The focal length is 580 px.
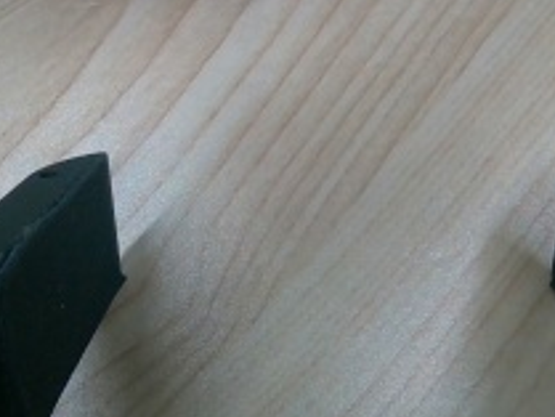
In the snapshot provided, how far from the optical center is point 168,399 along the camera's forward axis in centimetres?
9.6

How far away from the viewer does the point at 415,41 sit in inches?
4.90

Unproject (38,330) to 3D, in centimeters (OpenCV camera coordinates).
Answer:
(-2.9, 1.5, 7.1)

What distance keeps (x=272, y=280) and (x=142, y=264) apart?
2.4cm

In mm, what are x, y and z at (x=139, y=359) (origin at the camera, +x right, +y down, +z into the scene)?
(-23, 25, 99)

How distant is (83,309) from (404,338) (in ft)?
0.172

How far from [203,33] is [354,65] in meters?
0.034

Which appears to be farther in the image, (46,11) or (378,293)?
(46,11)

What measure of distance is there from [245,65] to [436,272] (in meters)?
0.058

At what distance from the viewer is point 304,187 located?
11.1 centimetres

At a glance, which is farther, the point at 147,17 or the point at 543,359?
the point at 147,17

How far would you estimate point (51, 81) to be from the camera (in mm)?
122

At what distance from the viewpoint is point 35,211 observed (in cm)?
7.4

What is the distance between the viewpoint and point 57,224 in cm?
7.5

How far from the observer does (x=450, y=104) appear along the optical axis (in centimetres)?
11.8

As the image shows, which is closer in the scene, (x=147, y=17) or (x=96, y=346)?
(x=96, y=346)

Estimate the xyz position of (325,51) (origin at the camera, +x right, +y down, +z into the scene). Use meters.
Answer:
(0.010, -0.034, 0.124)

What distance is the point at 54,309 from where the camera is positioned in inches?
2.95

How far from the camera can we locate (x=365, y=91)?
0.119 meters
